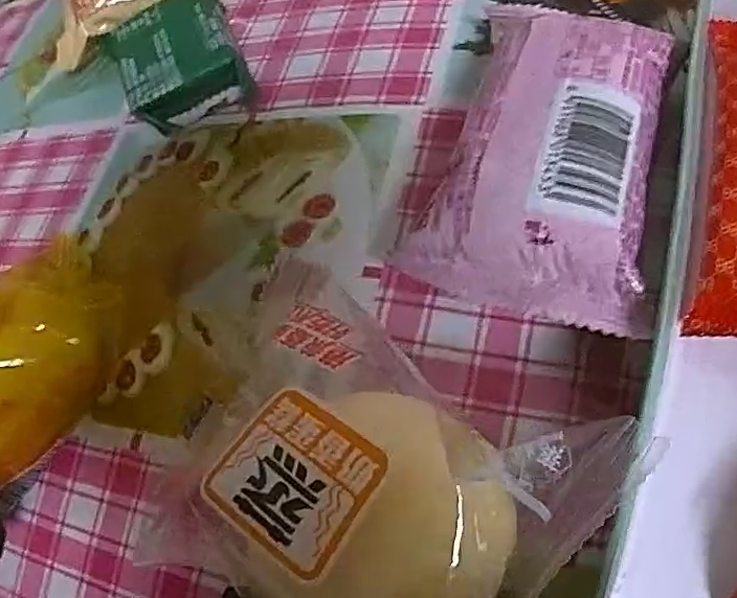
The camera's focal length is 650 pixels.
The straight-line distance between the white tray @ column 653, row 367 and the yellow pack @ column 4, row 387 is 15.6 cm.
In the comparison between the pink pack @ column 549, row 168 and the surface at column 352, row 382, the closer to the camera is the surface at column 352, row 382.
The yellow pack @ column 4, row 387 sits 15.0 cm from the camera.
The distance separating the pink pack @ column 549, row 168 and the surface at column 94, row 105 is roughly 20.3 cm.
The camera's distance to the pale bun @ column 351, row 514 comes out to 10.0 cm.
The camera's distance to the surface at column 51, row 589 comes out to 16.2 cm.
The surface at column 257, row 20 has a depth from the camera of 24.8 cm.
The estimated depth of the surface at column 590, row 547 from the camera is 13.4 cm.
